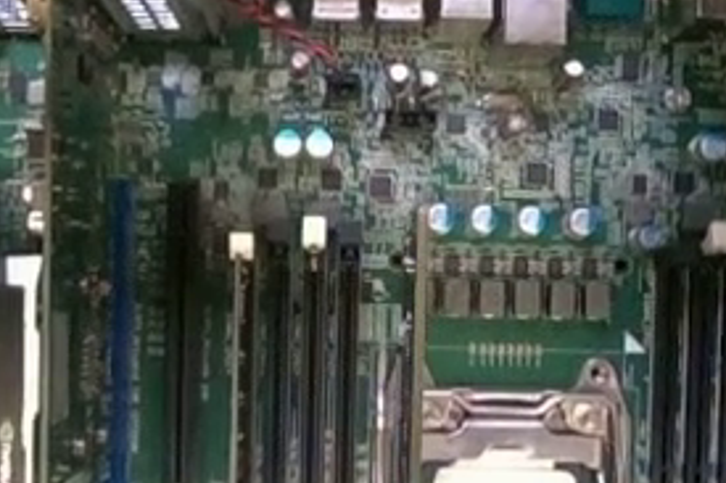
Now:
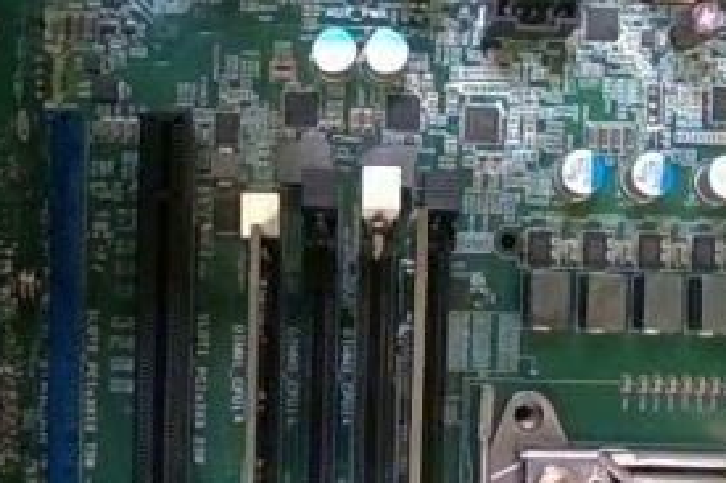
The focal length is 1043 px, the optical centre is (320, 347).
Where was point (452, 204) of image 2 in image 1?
[358, 239]
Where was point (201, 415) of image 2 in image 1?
[206, 369]
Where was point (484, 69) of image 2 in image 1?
[382, 152]
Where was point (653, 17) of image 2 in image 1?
[488, 119]
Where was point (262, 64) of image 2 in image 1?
[243, 150]
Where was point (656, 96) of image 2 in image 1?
[490, 168]
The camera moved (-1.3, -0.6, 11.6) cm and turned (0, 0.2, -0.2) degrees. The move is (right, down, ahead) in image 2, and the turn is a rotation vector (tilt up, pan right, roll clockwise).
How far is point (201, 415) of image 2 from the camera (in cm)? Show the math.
Match in image 1: (206, 369)
Lens distortion: small
With the camera's turn undone = (206, 369) rotated by (0, -0.2, 0.2) degrees = (202, 369)
Parallax in y = 369 - 415 = -46 px
Pixels from centre = 369 - 347 = 22 px
Depth = (focal length · move down - pixels from centre · move ahead) / parallax = (1043 · (-0.6) - 22 · 11.6) / (-46) = (-625.8 - 255.2) / (-46) = -881 / (-46) = 19.2 cm
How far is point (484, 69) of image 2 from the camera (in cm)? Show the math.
Match in image 1: (382, 152)
Lens distortion: small
With the camera's turn undone = (382, 152) rotated by (0, -0.2, 0.2) degrees = (379, 152)
Parallax in x = 379 - 484 = -105 px
Pixels from centre = 379 - 320 = 59 px
Depth = (focal length · move right - pixels from centre · move ahead) / parallax = (1043 · (-1.3) - 59 · 11.6) / (-105) = (-1355.9 - 684.4) / (-105) = -2040.3 / (-105) = 19.4 cm
